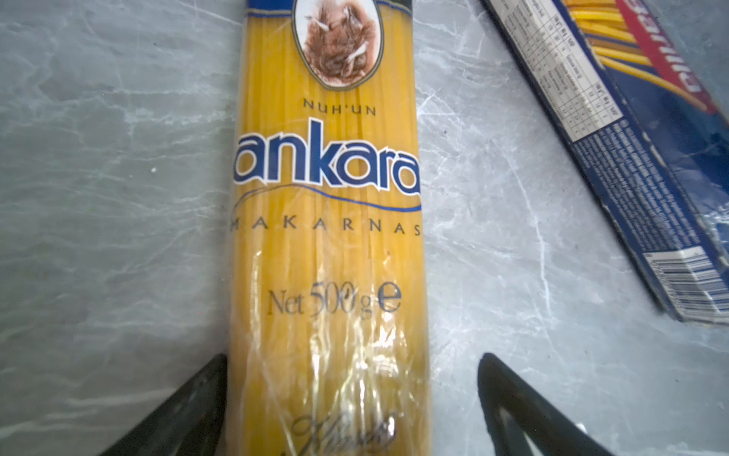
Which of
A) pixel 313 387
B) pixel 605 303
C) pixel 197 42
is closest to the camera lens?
pixel 313 387

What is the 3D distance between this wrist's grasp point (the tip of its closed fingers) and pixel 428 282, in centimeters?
5.2

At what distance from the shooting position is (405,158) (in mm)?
103

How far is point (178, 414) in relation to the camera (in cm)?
6.7

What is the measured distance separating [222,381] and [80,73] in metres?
0.132

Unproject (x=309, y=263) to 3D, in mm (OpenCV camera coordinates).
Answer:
(-15, 12, 83)

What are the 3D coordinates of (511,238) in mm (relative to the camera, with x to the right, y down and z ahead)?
(84, 8, 138)

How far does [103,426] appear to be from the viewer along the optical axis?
0.290ft

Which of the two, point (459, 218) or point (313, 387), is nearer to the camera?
point (313, 387)

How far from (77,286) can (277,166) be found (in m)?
0.086

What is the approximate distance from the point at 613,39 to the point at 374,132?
13.6 centimetres

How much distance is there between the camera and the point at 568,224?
148mm

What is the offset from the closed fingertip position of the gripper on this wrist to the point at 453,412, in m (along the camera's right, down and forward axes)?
(0.045, 0.028, 0.020)

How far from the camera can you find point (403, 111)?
0.107 metres

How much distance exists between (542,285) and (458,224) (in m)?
0.056

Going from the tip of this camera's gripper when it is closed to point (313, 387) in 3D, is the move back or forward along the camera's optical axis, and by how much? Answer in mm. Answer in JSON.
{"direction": "back", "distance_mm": 19}

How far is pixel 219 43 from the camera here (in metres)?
0.124

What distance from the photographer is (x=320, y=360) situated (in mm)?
77

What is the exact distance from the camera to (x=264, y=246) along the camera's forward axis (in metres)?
0.083

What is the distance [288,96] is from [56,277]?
10.5cm

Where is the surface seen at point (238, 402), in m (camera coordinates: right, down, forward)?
(-0.035, 0.050, 0.076)

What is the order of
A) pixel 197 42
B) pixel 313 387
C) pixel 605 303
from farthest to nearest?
pixel 605 303 → pixel 197 42 → pixel 313 387

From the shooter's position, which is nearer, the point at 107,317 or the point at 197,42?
the point at 107,317

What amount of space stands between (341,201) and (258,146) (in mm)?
34

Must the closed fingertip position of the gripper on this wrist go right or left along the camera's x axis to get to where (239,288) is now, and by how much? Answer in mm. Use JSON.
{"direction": "left", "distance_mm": 36}

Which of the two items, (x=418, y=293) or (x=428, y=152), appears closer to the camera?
(x=418, y=293)

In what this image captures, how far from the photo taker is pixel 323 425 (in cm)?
7.3
